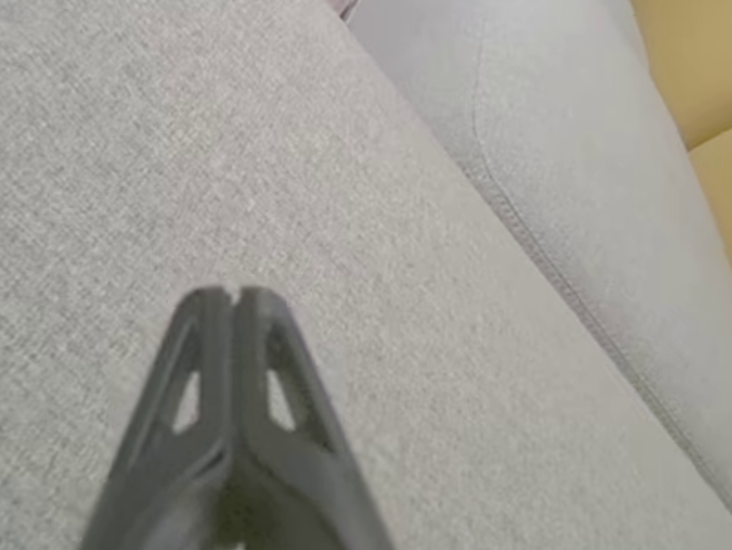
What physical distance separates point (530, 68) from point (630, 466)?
0.508 metres

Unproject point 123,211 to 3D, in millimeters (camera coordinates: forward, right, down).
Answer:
(198, -55, -14)

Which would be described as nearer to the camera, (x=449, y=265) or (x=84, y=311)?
(x=84, y=311)

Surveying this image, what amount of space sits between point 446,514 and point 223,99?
132 millimetres

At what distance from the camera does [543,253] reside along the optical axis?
66.5 cm

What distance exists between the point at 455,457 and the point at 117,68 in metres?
0.145

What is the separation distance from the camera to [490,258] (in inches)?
15.44

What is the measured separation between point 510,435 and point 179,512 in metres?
0.242

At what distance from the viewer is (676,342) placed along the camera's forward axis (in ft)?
2.445

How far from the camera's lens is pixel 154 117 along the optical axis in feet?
0.736

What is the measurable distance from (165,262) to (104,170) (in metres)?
0.025

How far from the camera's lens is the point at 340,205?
28.6 cm

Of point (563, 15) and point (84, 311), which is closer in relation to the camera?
point (84, 311)

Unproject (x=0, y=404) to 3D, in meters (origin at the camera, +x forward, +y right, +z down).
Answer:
(0.150, -0.064, 0.023)

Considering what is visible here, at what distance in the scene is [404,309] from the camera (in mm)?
287

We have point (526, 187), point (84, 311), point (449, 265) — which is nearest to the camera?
point (84, 311)

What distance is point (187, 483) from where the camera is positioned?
76 millimetres

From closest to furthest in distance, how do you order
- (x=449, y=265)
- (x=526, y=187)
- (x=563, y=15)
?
(x=449, y=265) < (x=526, y=187) < (x=563, y=15)

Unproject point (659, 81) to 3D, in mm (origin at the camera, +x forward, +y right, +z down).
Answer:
(2009, 619, -415)

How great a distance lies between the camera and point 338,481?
7.8 cm

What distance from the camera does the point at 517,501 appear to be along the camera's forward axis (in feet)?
0.940
